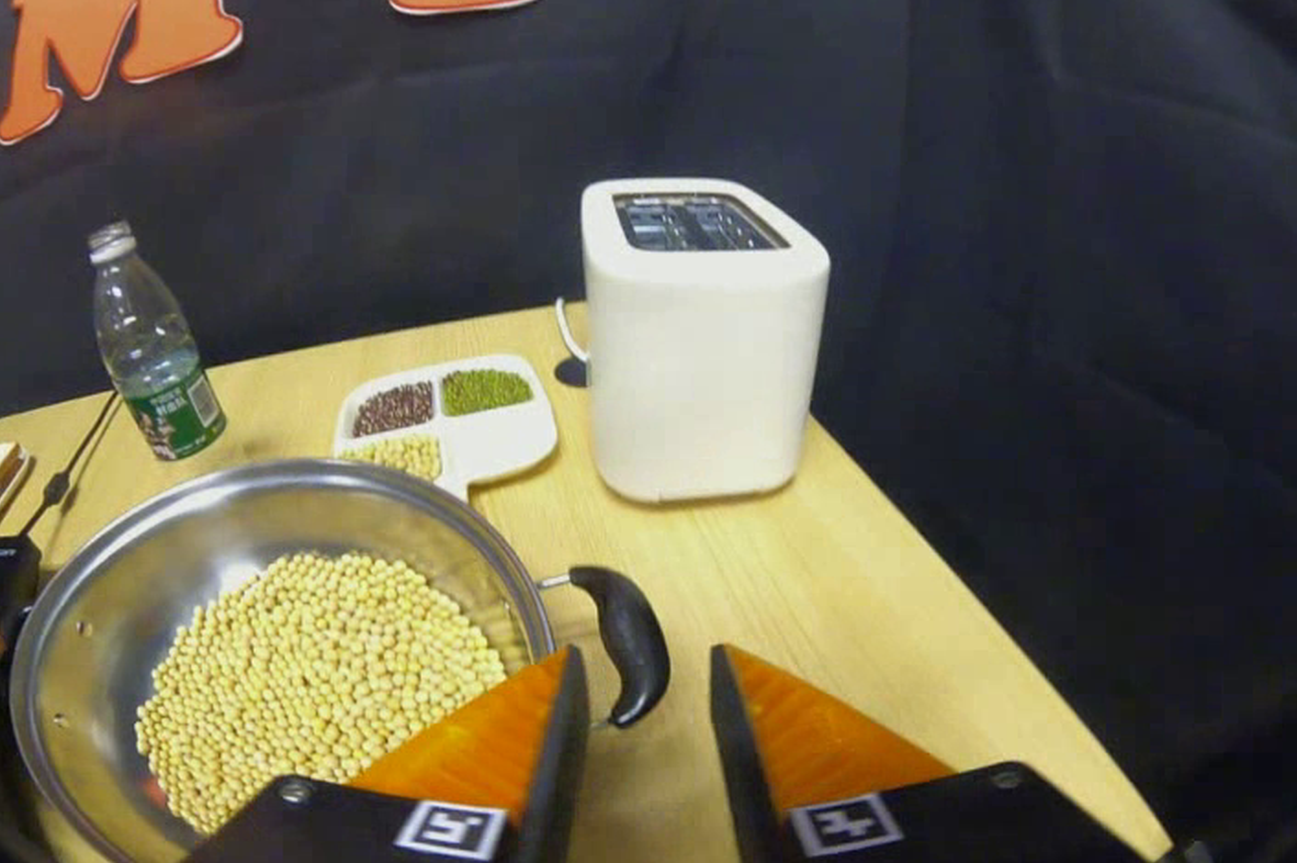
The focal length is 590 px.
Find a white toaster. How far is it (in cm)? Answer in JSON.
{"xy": [704, 263], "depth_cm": 24.7}
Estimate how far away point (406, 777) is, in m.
0.077
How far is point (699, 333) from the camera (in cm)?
25.7
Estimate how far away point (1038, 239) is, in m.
0.454
